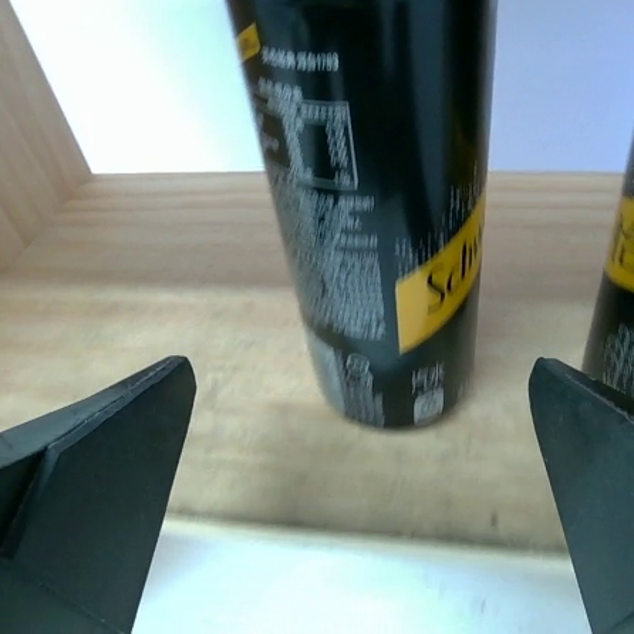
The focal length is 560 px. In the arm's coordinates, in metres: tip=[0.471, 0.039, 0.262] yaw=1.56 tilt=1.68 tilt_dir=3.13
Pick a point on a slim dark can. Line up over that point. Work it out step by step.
Slim dark can: at (366, 47)
Spot straight below the gripper: (372, 462)
Error right in the picture ≈ 0.008 m
Error up in the picture ≈ 0.004 m
Picture right, in the arm's axes = (cos(yaw), sin(yaw)) = (cos(1.56), sin(1.56)) = (0.011, 1.000)
Picture up, in the arm's axes = (-sin(yaw), cos(yaw)) = (-1.000, 0.011)
Move = error right × picture right + error up × picture up = 0.008 × (0.011, 1.000) + 0.004 × (-1.000, 0.011) = (-0.004, 0.008) m
Target = tip + move = (0.471, 0.039) + (-0.004, 0.008) = (0.467, 0.047) m
Length of the move = √((-0.004)² + 0.008²) = 0.009 m
Lined up already (within 0.02 m)? 0.009 < 0.02, so yes
